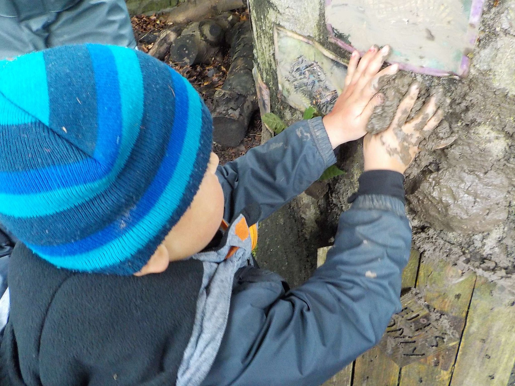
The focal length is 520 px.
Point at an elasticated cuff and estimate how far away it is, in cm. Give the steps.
Pixel: (381, 185)
Opposite edges: (359, 185), (403, 184)
Size in the image = sqrt((403 - 359)**2 + (185 - 184)**2) = 44 px
Real size ~ 5.7 cm
Depth = focal length * real size / size in the image = 520 * 5.7 / 44 = 67.4 cm
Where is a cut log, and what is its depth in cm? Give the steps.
Pixel: (236, 91)
Opposite edges: (227, 146), (247, 21)
Size in the image = sqrt((247 - 227)**2 + (146 - 21)**2) = 127 px
Real size ~ 43.4 cm
Depth = focal length * real size / size in the image = 520 * 43.4 / 127 = 177.7 cm
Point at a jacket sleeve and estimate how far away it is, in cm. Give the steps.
Pixel: (276, 169)
Opposite edges: (225, 202), (327, 136)
Size in the image = sqrt((327 - 225)**2 + (202 - 136)**2) = 121 px
Real size ~ 18.5 cm
Depth = focal length * real size / size in the image = 520 * 18.5 / 121 = 79.5 cm
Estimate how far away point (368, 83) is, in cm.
66.3
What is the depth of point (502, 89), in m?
0.584
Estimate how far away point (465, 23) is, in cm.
56.6
